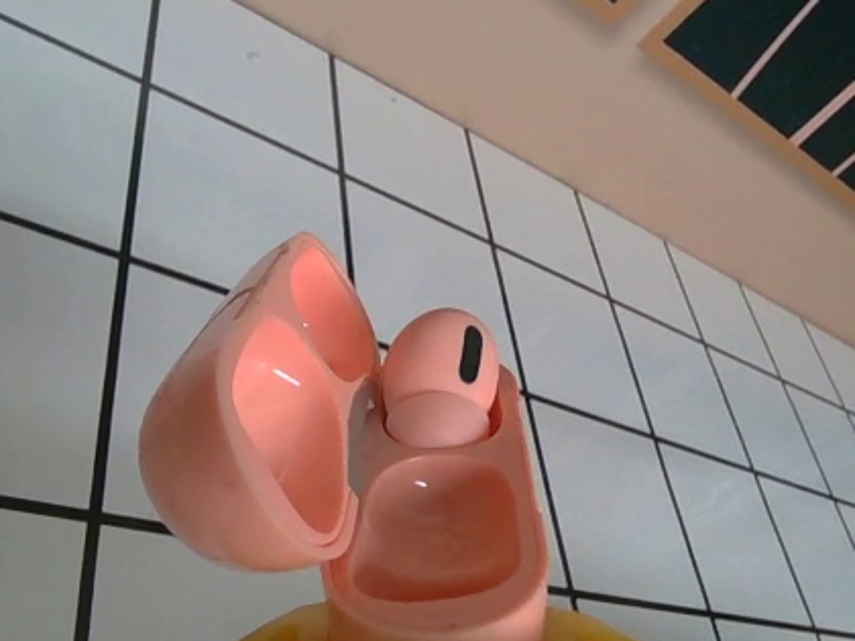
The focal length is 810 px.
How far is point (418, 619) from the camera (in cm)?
6.8
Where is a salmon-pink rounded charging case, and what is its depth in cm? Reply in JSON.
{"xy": [434, 544], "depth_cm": 8.2}
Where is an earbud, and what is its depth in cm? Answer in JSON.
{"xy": [444, 363], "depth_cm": 9.7}
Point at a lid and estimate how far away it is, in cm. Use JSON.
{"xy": [222, 412], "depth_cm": 6.4}
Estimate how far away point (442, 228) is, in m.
0.429
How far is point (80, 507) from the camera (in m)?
0.230
